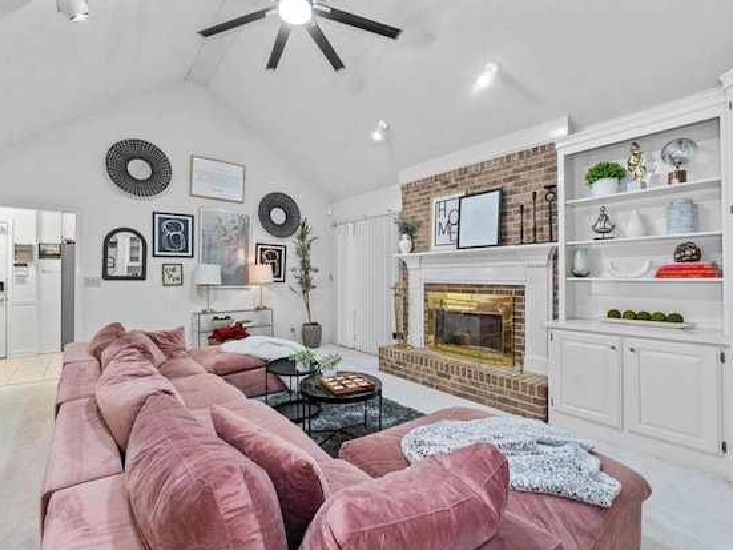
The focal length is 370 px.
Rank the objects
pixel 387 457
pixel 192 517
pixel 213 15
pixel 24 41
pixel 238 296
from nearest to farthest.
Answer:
pixel 192 517 → pixel 387 457 → pixel 24 41 → pixel 213 15 → pixel 238 296

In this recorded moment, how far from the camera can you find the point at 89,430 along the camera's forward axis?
61.4 inches

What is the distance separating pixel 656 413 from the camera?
8.92 feet

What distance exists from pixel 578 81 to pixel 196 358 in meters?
4.30

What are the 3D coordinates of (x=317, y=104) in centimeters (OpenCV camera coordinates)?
(-64, -215, 469)

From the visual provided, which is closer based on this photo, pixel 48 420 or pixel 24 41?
pixel 24 41

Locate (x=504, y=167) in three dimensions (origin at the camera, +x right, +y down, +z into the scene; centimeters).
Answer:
(143, -112, 401)

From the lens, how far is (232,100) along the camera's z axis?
5339 millimetres

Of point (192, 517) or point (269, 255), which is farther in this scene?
point (269, 255)

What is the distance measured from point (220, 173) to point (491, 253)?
13.0 feet

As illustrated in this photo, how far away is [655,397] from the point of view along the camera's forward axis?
273cm

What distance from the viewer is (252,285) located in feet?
19.1

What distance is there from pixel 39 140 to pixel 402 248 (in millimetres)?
4538

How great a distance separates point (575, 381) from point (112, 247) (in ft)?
17.4

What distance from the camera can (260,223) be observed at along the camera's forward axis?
5.86 m

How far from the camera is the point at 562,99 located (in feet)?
11.0

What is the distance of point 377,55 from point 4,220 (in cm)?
577

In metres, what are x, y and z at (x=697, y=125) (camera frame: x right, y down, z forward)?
(2.44, -1.10, 2.94)

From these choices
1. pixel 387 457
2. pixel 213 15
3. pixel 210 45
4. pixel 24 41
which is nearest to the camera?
pixel 387 457

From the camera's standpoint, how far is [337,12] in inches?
92.0

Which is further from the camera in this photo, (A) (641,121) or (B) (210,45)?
(B) (210,45)

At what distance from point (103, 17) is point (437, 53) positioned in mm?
2715

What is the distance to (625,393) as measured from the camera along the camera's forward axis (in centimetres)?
285
